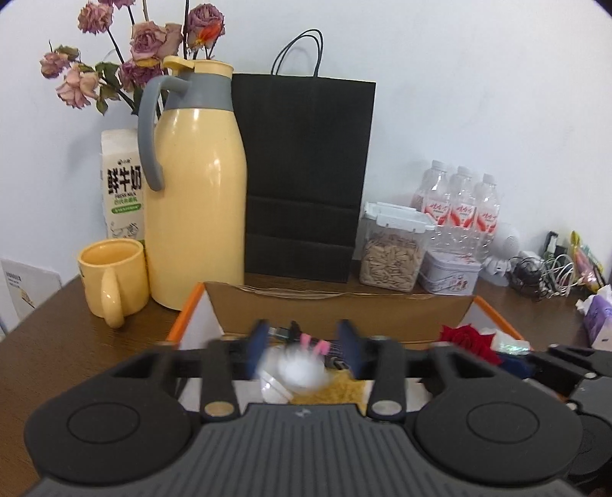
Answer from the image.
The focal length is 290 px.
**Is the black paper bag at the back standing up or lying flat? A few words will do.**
Standing upright

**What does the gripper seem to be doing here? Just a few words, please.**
Reaching towards an open box of items

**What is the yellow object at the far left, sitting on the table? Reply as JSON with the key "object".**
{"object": "mug"}

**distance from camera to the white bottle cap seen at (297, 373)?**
0.197 meters

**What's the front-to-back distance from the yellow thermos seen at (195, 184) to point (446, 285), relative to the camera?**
0.162 meters

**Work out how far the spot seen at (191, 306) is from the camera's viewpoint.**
0.237 meters

